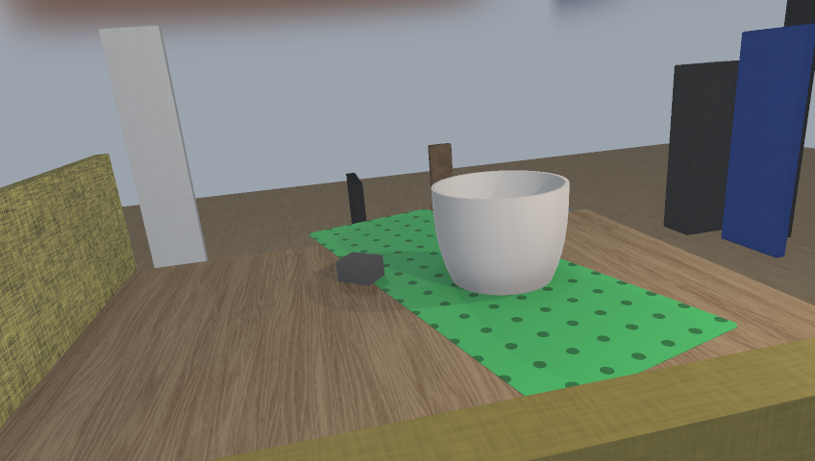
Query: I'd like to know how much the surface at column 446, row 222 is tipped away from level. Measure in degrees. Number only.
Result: 88
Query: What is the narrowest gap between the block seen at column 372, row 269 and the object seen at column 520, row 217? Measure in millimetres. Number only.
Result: 86
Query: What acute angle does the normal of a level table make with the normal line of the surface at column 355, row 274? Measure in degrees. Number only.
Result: 90
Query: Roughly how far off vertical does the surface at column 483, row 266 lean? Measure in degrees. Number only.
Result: 12
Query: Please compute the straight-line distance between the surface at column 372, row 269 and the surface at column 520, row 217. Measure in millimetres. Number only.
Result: 228
